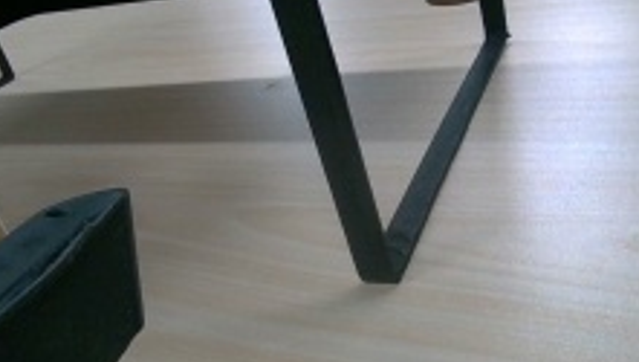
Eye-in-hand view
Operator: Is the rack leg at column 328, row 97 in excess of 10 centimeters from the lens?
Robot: yes
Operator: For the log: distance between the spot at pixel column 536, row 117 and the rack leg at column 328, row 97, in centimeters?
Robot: 16.6
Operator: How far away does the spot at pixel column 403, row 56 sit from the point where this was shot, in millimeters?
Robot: 460
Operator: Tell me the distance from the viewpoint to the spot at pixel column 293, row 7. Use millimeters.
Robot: 221
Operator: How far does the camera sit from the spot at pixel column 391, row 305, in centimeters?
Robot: 25.1
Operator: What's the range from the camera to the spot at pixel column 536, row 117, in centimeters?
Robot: 35.0
